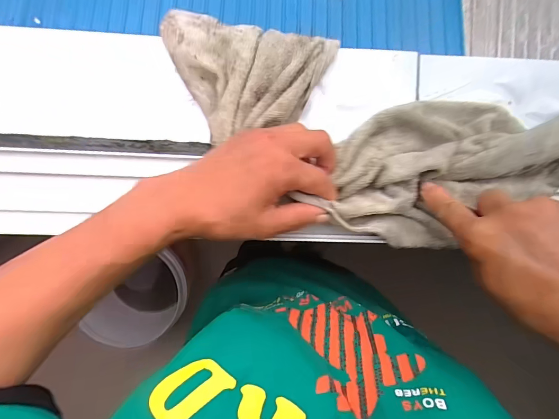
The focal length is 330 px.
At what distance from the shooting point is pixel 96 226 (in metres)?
0.23

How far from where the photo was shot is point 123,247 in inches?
8.79

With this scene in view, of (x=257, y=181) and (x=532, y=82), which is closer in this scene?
(x=257, y=181)

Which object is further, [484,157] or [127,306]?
[127,306]

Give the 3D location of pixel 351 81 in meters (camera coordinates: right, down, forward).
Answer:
(0.071, -0.127, 0.312)

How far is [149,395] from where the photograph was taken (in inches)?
8.24

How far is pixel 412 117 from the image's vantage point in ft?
0.98

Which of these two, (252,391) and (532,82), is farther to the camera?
(532,82)

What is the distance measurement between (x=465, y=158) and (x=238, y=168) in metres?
0.21

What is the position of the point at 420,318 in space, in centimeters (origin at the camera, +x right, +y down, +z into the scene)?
(42.4, 32.6, 96.9)

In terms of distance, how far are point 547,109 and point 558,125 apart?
2.1 centimetres

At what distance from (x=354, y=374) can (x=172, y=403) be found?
120 mm

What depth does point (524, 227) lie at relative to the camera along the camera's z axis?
0.640 feet

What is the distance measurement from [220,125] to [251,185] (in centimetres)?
8.8

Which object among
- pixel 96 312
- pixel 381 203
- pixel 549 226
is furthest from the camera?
pixel 96 312

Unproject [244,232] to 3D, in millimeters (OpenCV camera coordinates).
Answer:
(-25, 16, 235)

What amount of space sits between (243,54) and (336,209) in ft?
0.53

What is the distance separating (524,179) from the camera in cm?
30.7

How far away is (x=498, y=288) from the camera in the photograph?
8.09 inches

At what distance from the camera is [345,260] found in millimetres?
1226

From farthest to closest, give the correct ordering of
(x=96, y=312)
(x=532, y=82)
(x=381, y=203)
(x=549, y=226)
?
(x=96, y=312), (x=532, y=82), (x=381, y=203), (x=549, y=226)

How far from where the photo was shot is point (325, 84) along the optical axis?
31.1cm

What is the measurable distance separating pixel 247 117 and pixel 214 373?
0.20 m
